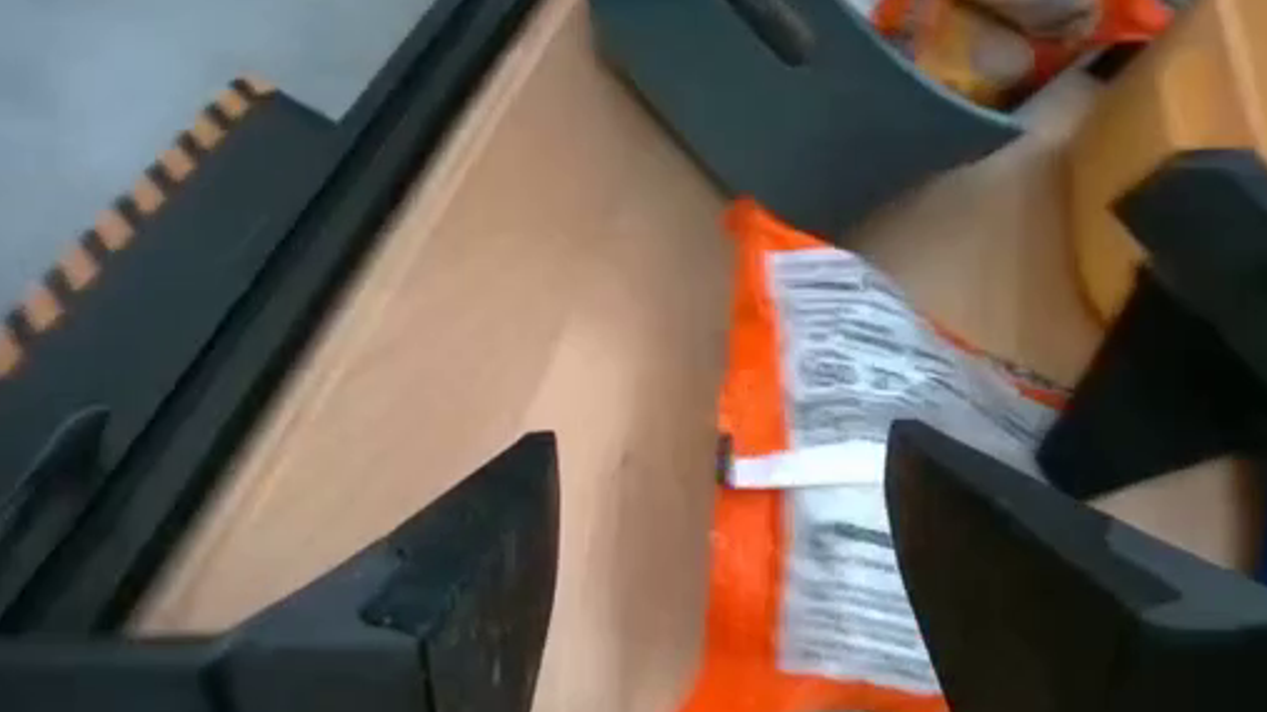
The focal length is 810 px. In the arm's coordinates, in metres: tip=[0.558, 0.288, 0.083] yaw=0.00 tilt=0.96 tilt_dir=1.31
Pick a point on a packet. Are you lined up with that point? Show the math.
Packet: at (843, 360)
Going straight down, the gripper lands at: (547, 613)
Offset right in the image ≈ 0.057 m
Offset up in the image ≈ 0.053 m
Image right, in the arm's axes = (cos(yaw), sin(yaw)) = (cos(0.00), sin(0.00)) = (1.000, 0.000)
Image up, in the arm's axes = (-sin(yaw), cos(yaw)) = (0.000, 1.000)
Move = offset right * image right + offset up * image up = 0.057 * (1.000, 0.000) + 0.053 * (0.000, 1.000) = (0.057, 0.053) m
New position = tip + move = (0.558, 0.288) + (0.057, 0.053) = (0.615, 0.341) m
Length of the move = sqrt(0.057^2 + 0.053^2) = 0.078 m
Lined up (within 0.02 m)? 0.078 >= 0.02, so no
